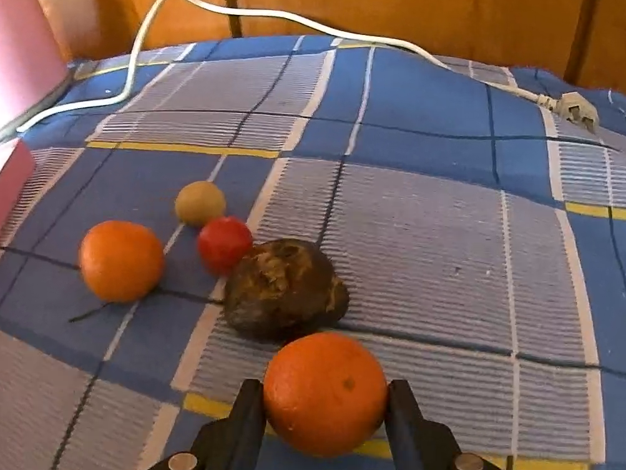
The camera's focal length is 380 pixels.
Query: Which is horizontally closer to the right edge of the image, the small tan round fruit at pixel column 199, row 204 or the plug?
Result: the plug
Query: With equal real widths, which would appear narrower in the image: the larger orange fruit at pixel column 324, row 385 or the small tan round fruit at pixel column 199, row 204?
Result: the small tan round fruit
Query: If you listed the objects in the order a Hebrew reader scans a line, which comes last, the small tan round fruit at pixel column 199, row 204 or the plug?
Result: the small tan round fruit
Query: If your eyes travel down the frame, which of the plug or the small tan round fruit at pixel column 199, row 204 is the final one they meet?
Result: the small tan round fruit
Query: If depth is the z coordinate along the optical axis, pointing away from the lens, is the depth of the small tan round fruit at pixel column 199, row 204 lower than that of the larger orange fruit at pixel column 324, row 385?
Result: no
